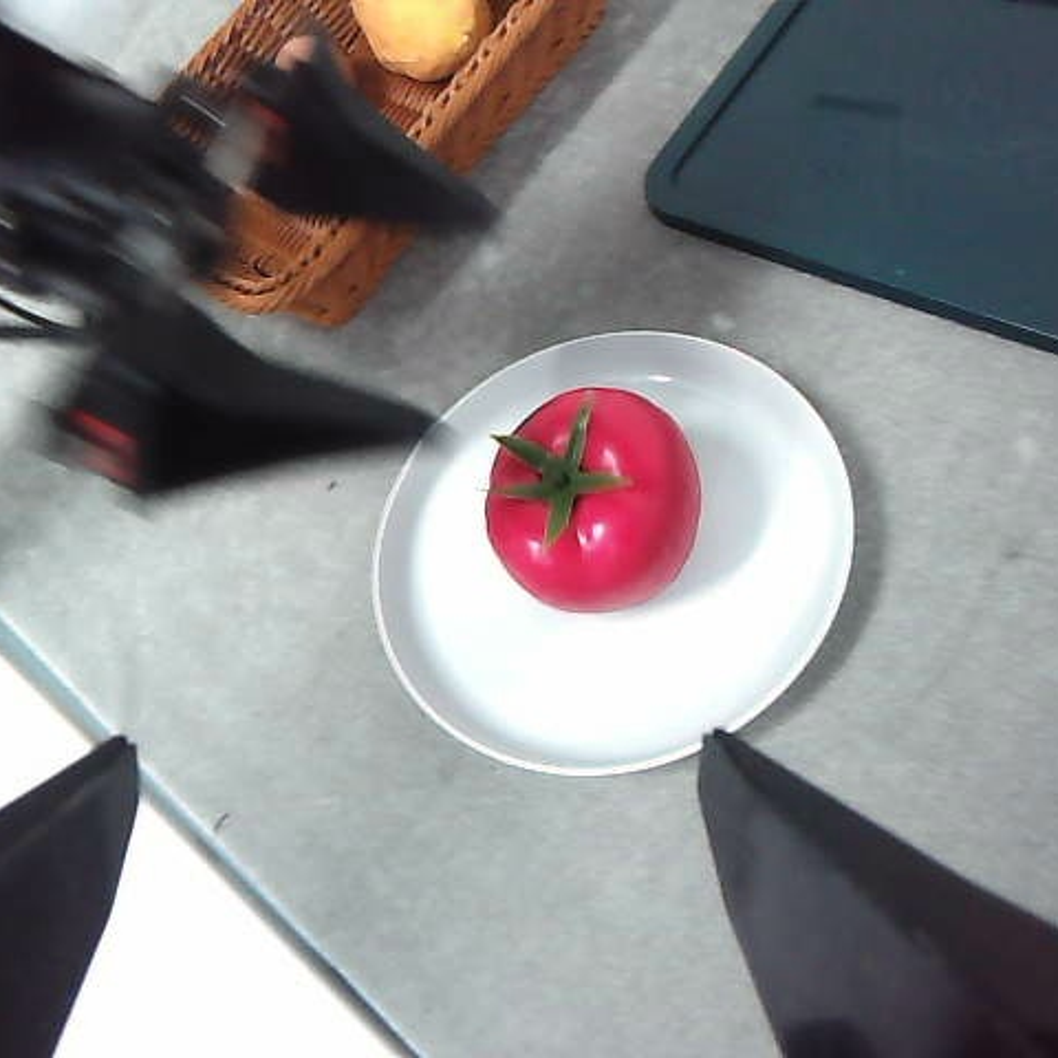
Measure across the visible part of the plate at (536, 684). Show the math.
Actual size ≈ 18.6 cm
Edge pixels: (392, 664), (833, 443)
Size in the image = √((833 − 392)² + (664 − 443)²) = 493 px
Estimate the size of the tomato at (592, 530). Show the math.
Actual size ≈ 7.9 cm
Edge pixels: (592, 389), (592, 609)
Size in the image = 609 − 389 = 220 px
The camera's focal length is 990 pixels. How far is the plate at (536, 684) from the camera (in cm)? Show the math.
Distance = focal length × actual size / size in the image = 990 × 18.6 / 493 = 37.4 cm
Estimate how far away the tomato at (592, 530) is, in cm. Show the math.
Distance = focal length × actual size / size in the image = 990 × 7.9 / 220 = 35.5 cm
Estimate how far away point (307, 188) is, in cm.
31.0
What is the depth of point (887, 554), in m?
0.352
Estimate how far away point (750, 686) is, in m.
0.345
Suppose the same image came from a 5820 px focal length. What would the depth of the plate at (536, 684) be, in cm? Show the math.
Distance = focal length × actual size / size in the image = 5820 × 18.6 / 493 = 219.6 cm
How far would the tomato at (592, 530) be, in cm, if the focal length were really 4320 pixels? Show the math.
Distance = focal length × actual size / size in the image = 4320 × 7.9 / 220 = 155.1 cm
